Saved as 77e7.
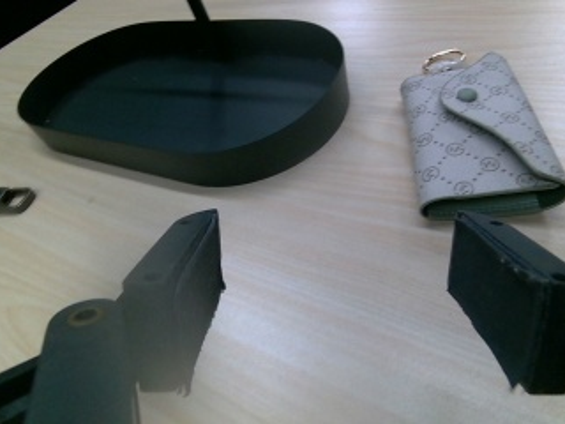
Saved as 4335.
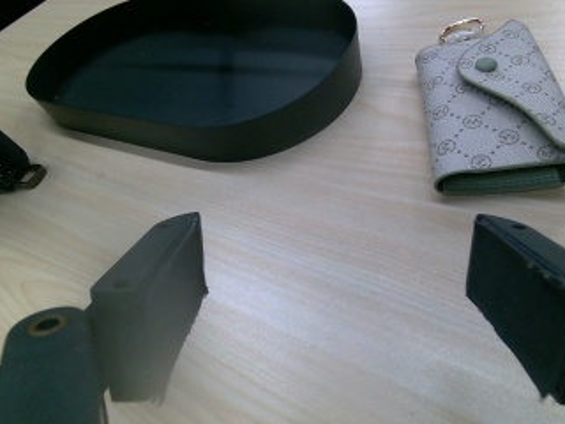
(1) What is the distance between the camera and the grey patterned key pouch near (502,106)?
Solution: 17.7 centimeters
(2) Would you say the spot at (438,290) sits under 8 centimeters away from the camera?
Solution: Nope
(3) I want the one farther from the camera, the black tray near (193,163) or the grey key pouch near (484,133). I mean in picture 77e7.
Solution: The black tray
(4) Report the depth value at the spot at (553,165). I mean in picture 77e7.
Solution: 16.2 centimeters
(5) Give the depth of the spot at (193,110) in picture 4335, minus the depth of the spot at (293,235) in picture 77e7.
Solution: 7.9 centimeters
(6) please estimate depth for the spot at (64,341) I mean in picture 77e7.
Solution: 6.1 centimeters
